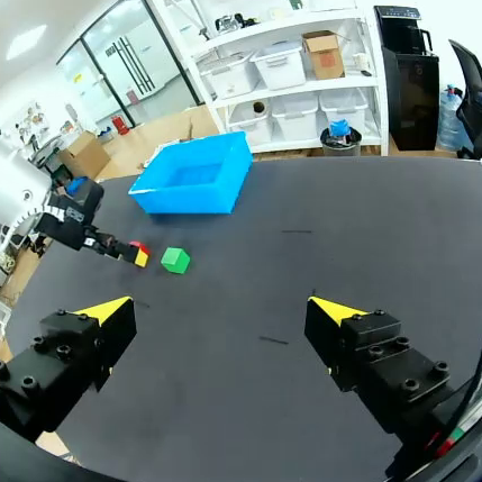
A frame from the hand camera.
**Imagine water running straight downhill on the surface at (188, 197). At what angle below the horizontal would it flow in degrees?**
87

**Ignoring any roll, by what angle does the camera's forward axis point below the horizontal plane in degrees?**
48

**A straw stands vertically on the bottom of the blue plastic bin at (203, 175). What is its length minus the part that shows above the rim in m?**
0.071

